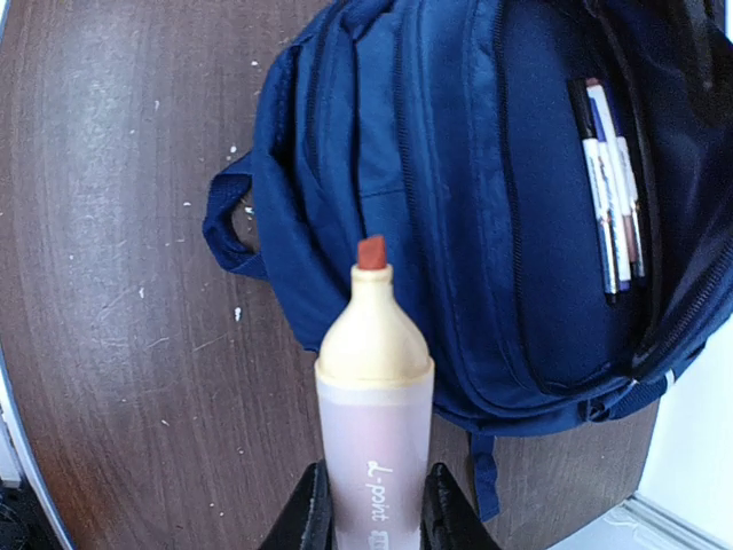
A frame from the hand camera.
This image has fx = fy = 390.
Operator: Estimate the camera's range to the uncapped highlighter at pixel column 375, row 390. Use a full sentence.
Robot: The camera depth at the uncapped highlighter at pixel column 375, row 390 is 0.068 m.
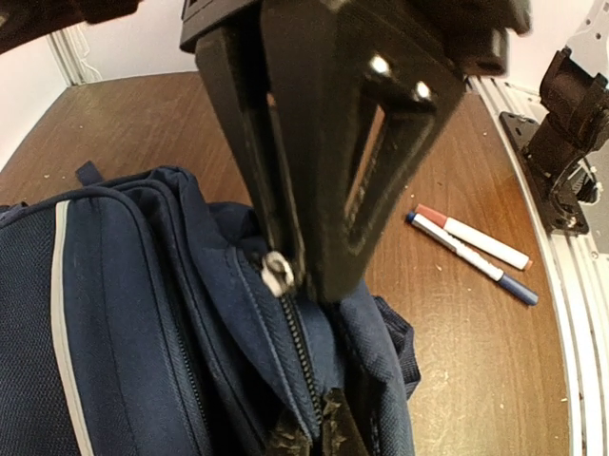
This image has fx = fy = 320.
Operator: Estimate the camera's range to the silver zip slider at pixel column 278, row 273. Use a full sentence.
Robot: The camera depth at the silver zip slider at pixel column 278, row 273 is 0.087 m.
